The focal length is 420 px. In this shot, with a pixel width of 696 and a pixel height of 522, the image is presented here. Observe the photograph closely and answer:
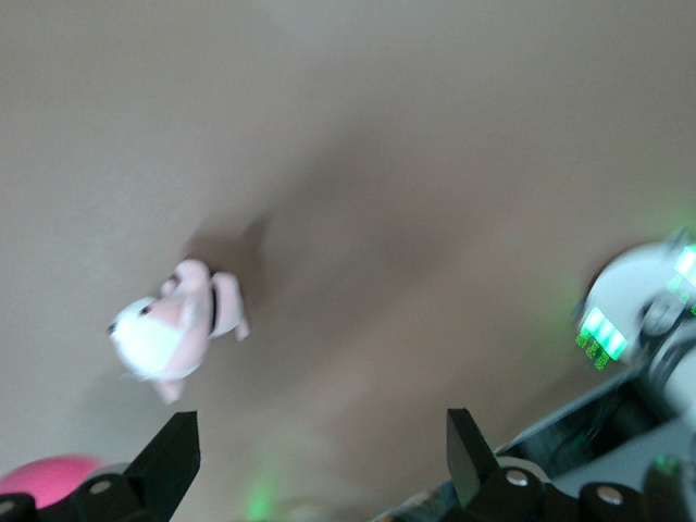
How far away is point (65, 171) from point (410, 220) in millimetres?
458

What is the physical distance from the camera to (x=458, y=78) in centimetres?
49.2

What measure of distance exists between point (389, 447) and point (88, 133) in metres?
0.755

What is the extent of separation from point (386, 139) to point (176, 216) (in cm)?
30.2

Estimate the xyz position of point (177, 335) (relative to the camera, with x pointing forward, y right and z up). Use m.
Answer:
(0.504, -0.208, -0.087)

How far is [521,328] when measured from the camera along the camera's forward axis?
2.296 feet

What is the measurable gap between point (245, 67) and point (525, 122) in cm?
34.5

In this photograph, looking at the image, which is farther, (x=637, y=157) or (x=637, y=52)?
(x=637, y=157)

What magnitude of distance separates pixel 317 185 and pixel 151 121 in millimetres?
216

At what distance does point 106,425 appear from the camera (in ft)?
2.641

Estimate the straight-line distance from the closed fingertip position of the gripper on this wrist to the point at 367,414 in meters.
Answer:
0.679

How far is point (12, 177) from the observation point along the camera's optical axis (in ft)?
1.778

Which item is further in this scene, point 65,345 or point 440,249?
point 65,345

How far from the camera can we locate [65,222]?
22.67 inches

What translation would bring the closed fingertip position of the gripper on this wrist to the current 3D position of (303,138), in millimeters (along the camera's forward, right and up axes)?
(362, -48, 215)

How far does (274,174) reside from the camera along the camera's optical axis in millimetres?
550

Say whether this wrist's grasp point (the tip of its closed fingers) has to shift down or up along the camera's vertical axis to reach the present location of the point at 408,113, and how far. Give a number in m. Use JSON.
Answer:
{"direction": "up", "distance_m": 0.242}

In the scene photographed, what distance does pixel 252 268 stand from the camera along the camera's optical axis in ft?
2.045

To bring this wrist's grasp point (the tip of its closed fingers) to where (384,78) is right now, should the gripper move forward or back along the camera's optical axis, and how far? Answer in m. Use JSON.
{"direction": "forward", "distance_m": 0.327}

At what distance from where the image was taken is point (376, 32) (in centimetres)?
46.5

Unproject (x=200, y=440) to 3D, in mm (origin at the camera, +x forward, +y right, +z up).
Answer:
(830, -298, -354)

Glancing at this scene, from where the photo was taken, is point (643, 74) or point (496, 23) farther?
point (643, 74)

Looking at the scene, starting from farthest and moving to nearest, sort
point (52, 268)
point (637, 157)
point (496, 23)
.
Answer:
point (52, 268)
point (637, 157)
point (496, 23)

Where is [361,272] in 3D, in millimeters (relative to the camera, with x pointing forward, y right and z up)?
(632, 16, -14)

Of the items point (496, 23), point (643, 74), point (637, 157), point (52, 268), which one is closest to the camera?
point (496, 23)

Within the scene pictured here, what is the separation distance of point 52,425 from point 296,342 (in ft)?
1.725

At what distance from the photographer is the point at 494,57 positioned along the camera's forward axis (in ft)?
1.576
